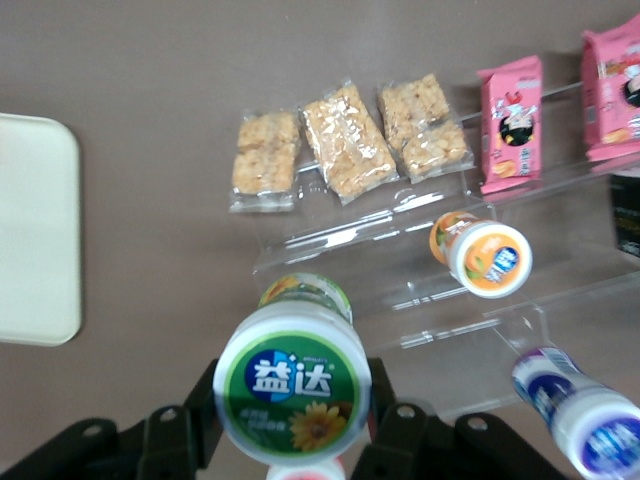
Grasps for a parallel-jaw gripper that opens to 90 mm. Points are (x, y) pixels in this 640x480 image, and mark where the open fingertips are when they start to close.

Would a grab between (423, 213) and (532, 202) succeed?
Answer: No

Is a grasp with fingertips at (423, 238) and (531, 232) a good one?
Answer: Yes

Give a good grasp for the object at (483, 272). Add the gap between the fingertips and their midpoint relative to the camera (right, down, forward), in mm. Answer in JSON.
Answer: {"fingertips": [[452, 292], [503, 210]], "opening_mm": 76, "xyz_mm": [122, 10, 306]}

